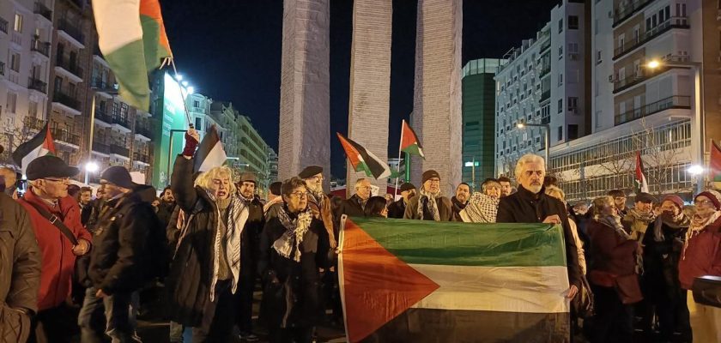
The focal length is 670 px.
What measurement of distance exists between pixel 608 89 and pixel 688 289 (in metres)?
48.1

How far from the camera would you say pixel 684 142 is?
128 ft

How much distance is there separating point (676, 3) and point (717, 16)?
2.48m

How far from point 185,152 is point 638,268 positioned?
580cm

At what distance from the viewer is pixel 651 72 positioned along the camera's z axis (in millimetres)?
42688

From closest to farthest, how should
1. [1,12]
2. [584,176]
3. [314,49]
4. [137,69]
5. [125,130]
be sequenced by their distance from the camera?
1. [137,69]
2. [314,49]
3. [1,12]
4. [584,176]
5. [125,130]

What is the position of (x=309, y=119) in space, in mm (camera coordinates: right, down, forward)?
(-1183, -1203, 15422)

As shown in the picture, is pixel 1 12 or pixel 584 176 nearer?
pixel 1 12

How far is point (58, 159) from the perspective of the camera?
573cm

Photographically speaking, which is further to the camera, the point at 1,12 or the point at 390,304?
the point at 1,12

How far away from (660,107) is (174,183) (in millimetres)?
41213

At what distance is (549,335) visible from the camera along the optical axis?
5.39 meters

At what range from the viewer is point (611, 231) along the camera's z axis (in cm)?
720

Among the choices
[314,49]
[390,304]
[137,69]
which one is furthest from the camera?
[314,49]

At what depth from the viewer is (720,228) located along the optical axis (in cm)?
622

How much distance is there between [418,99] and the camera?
17094 millimetres

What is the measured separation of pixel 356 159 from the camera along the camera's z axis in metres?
12.0

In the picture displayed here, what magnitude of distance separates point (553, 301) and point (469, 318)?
0.69 metres

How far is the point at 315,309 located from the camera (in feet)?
20.5

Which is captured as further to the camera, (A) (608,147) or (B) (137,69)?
(A) (608,147)

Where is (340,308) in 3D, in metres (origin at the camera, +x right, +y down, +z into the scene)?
(-0.29, 1.94, 9.43)

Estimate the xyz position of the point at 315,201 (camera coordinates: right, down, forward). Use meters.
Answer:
(-0.46, 0.31, 6.82)

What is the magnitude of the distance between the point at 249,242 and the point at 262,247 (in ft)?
2.60
